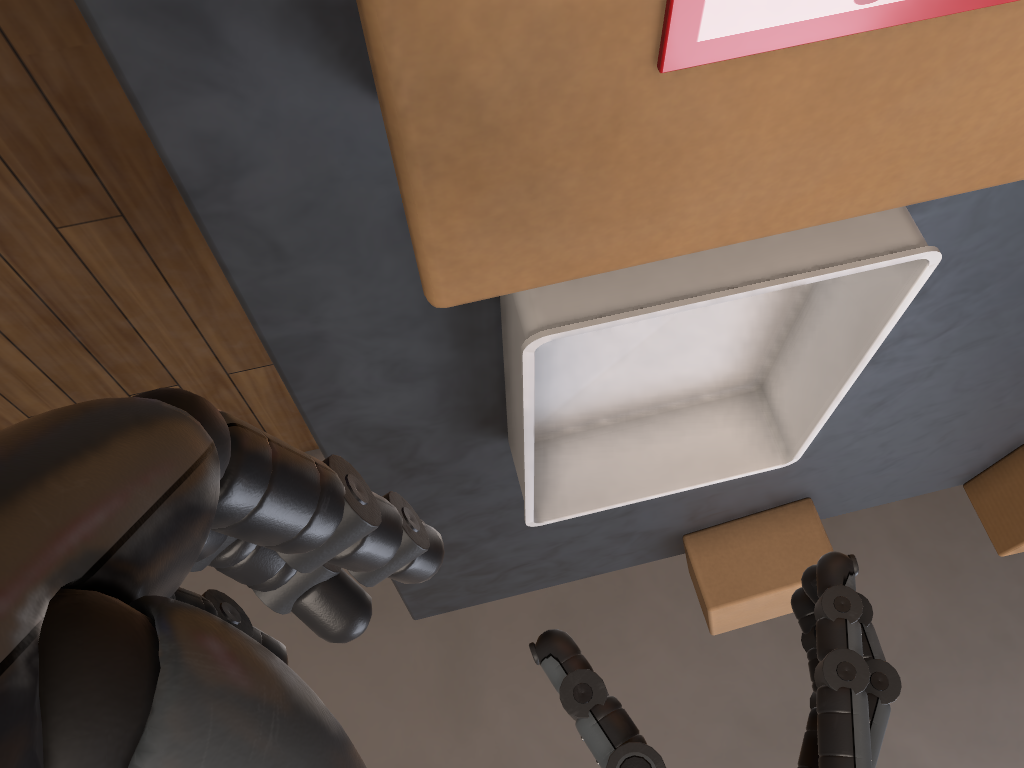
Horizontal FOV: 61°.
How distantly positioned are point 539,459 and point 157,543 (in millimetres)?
741

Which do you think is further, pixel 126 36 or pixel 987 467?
pixel 987 467

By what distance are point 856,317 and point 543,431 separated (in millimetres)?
313

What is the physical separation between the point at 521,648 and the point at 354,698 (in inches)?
16.51

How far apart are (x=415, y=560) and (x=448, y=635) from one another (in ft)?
6.722

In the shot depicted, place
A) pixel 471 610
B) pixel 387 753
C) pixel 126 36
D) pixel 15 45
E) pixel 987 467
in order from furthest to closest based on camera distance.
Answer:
1. pixel 471 610
2. pixel 387 753
3. pixel 987 467
4. pixel 15 45
5. pixel 126 36

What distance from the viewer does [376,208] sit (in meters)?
0.508

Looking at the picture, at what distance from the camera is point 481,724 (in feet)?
6.758

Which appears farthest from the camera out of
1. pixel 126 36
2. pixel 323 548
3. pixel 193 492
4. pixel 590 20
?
pixel 126 36

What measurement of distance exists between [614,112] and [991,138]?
18.1 cm

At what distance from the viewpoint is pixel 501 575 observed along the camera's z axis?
1269 mm

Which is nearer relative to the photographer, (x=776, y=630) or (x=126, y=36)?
(x=126, y=36)

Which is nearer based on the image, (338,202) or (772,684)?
(338,202)

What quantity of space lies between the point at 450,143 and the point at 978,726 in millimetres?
2250

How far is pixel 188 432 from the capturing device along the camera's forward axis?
0.388 feet

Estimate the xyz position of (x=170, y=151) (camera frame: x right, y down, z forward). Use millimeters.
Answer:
(-171, -116, 435)

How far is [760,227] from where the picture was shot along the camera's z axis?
384 millimetres

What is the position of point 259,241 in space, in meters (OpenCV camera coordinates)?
(-0.148, -0.084, 0.509)

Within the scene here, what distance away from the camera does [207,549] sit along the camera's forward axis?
0.173 metres

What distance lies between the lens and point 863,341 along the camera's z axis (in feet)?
2.100

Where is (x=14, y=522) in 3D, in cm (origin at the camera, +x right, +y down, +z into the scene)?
(-4.6, 1.3, 8.1)

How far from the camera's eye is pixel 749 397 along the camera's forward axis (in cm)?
86.1

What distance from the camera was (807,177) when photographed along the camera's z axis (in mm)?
359
